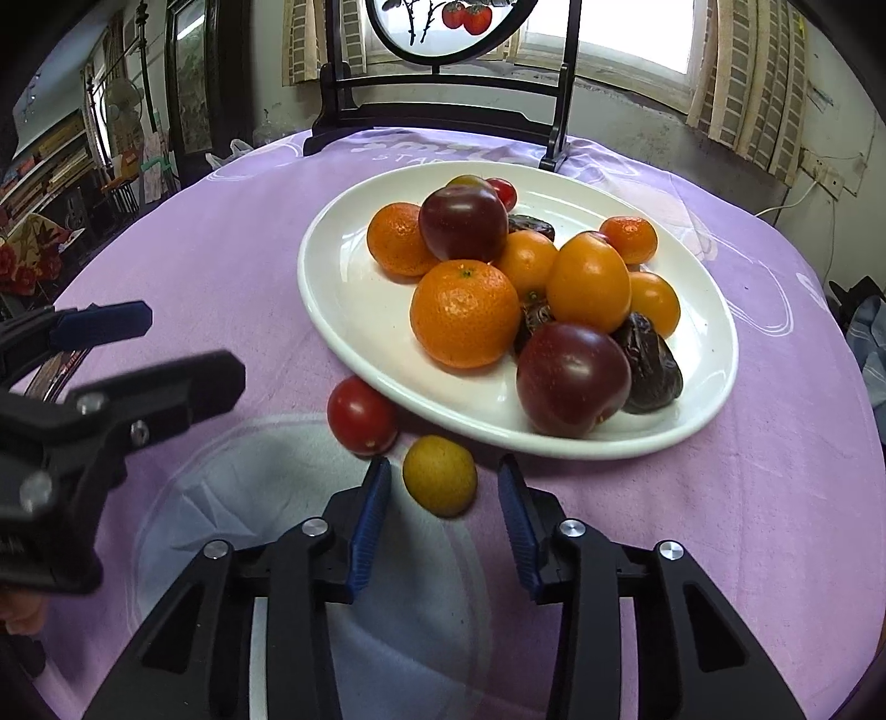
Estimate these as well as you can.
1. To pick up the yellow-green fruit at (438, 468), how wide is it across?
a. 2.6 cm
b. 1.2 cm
a
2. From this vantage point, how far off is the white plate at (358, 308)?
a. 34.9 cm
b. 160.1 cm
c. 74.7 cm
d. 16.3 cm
d
